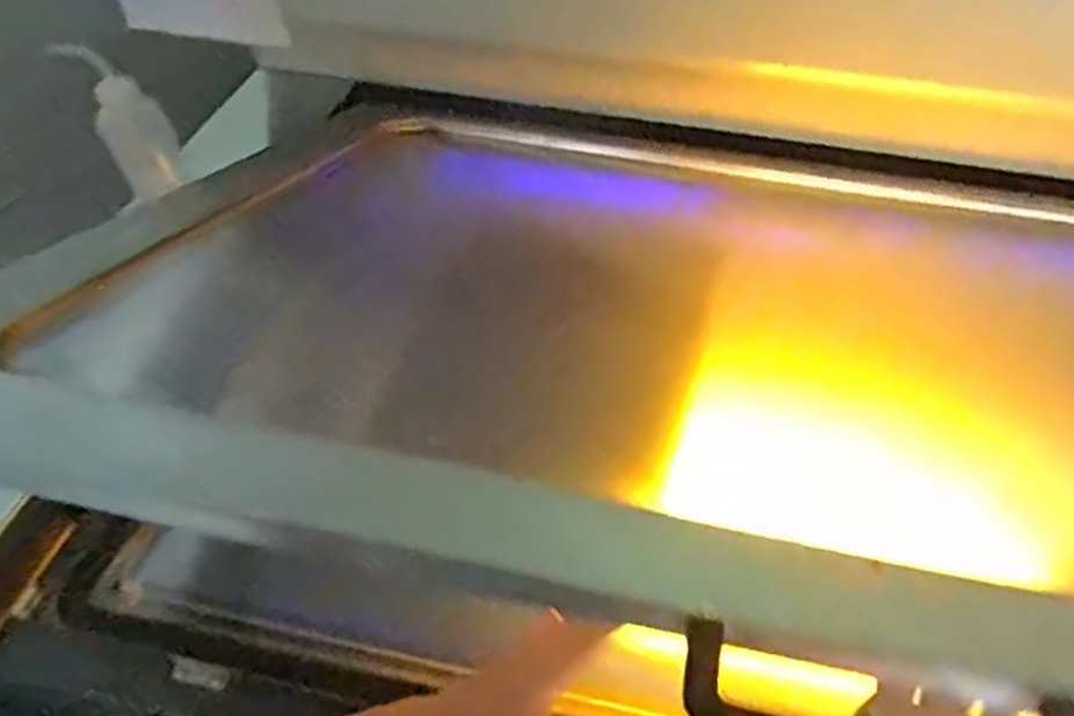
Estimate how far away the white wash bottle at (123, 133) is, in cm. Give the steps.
Endpoints: (76, 43), (161, 196)
Real span ≈ 21.2 cm
Span in pixels = √((161 − 76)² + (196 − 43)²) = 175 px
Focal length ≈ 780 px
Distance from the camera = focal length × real span ÷ span in pixels = 780 × 21.2 ÷ 175 = 94.5 cm
